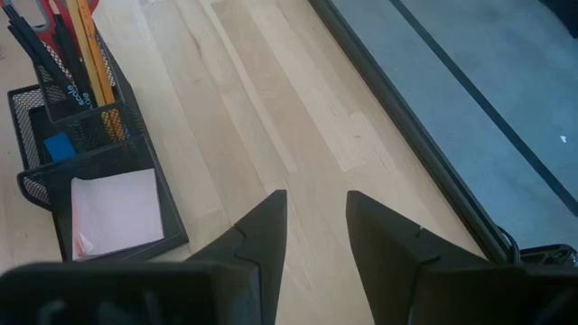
- The blue eraser @ column 57, row 147: left or right of the hand?
- left
